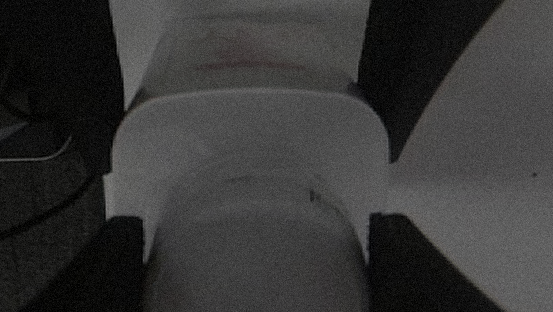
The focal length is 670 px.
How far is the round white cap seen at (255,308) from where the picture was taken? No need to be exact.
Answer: Roughly 4 inches from the viewpoint.
